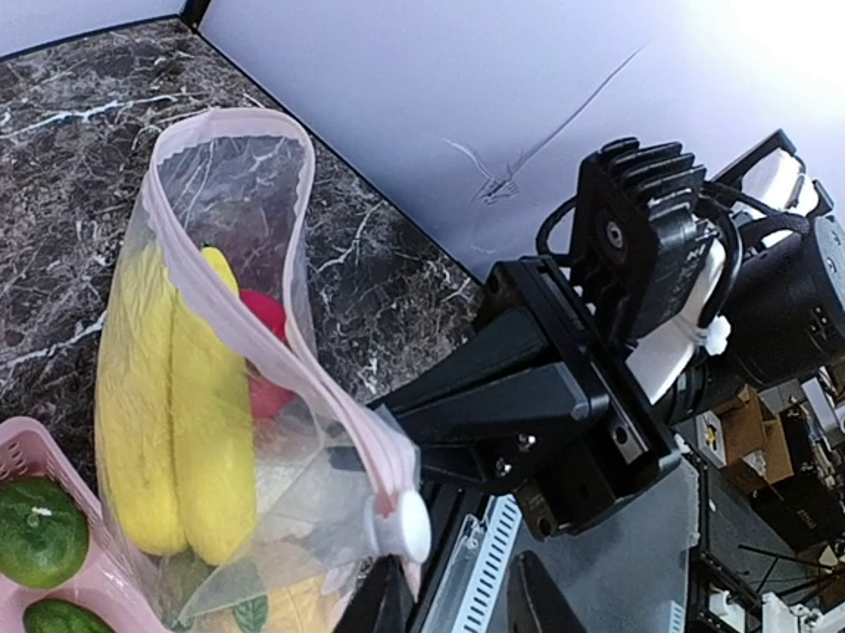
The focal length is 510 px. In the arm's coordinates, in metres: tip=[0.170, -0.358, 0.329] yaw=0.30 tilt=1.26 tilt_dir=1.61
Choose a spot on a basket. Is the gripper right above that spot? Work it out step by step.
Basket: at (21, 448)
Going straight down, the gripper lands at: (178, 623)
Gap right in the image ~ -0.136 m
Gap up in the image ~ 0.068 m
Image right, in the arm's axes = (cos(yaw), sin(yaw)) = (cos(0.30), sin(0.30)) = (0.955, 0.296)
Image up, in the arm's axes = (-sin(yaw), cos(yaw)) = (-0.296, 0.955)
Move = gap right * image right + gap up * image up = -0.136 * (0.955, 0.296) + 0.068 * (-0.296, 0.955) = (-0.150, 0.025) m
Target = tip + move = (0.170, -0.358) + (-0.150, 0.025) = (0.020, -0.333) m
Distance to move = sqrt((-0.150)**2 + 0.025**2) = 0.152 m
Lined up (within 0.02 m)? 0.152 >= 0.02, so no
